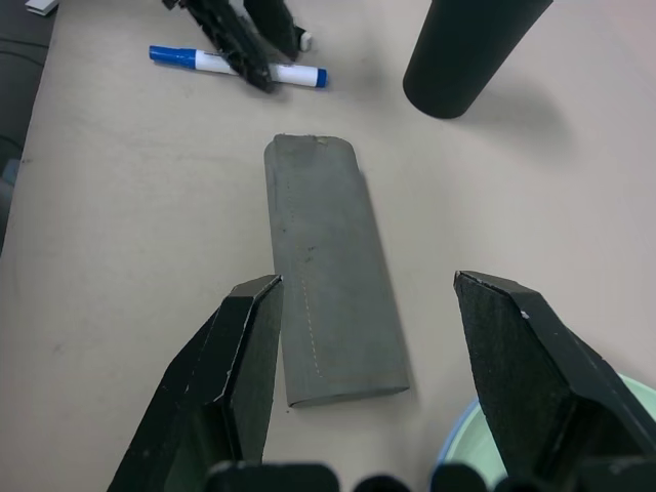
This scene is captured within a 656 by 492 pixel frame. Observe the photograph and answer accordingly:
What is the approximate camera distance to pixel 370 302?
0.696 feet

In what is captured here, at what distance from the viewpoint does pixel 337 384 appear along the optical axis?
187 millimetres

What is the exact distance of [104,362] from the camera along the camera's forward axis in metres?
0.19

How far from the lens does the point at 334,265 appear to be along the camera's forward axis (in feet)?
0.71

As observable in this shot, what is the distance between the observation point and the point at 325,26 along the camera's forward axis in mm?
327

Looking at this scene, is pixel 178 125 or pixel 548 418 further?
pixel 178 125

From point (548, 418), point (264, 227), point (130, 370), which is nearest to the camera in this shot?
point (548, 418)

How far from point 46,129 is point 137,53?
0.285ft

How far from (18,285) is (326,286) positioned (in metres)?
0.15

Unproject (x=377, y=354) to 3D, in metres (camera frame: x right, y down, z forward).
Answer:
(0.027, 0.053, 0.199)

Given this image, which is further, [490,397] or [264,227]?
[264,227]

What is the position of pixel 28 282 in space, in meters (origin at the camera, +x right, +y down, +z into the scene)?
(-0.148, 0.018, 0.200)

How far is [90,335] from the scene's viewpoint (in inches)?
7.69

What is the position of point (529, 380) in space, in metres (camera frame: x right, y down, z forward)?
(0.036, 0.023, 0.069)

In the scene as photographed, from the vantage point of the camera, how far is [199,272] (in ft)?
0.72

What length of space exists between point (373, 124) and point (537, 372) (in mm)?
248

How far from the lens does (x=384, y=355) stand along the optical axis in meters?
0.20

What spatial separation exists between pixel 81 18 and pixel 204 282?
225 millimetres

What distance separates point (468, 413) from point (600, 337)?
12.1 centimetres

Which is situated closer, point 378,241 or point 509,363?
point 509,363

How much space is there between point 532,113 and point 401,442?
0.29m

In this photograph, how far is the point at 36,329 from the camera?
0.19 m

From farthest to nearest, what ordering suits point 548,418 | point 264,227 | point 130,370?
point 264,227, point 130,370, point 548,418
